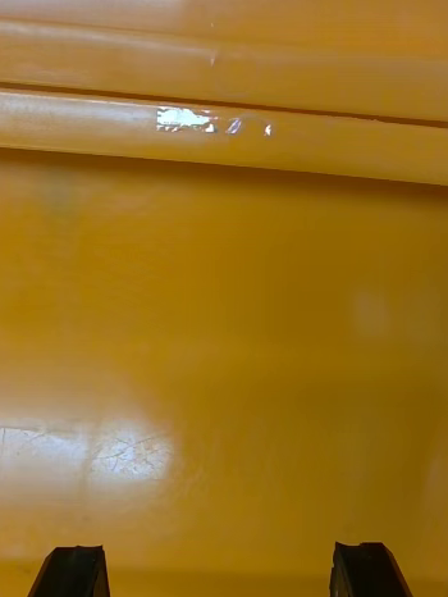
Is the glossy yellow bin at pixel (236, 310) less than 0.5 meters away from where the picture was taken?
Yes.

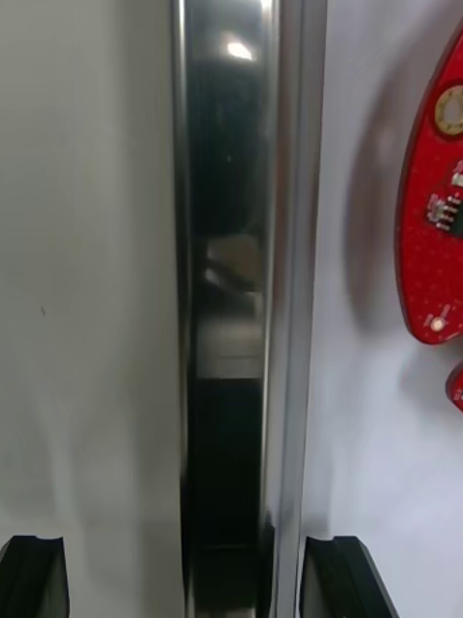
Is the surface at (315, 272) less than 0.04 meters away from where the picture was taken?
No.

